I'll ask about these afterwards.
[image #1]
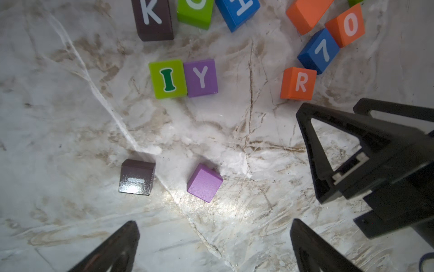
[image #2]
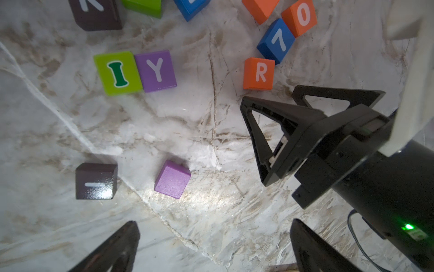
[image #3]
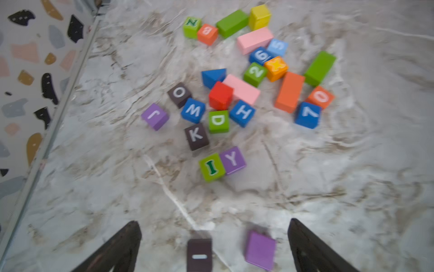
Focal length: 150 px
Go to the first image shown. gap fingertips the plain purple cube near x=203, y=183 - 7.1 cm
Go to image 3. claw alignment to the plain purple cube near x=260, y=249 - right: 5.1 cm, down: 9.1 cm
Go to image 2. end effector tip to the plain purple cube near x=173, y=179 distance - 8.1 cm
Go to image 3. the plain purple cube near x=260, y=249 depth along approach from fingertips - 4.0 cm
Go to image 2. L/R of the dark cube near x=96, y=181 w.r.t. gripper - left
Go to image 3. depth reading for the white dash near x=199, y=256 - 17.1 cm
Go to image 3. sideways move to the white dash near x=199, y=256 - left: 1.7 cm
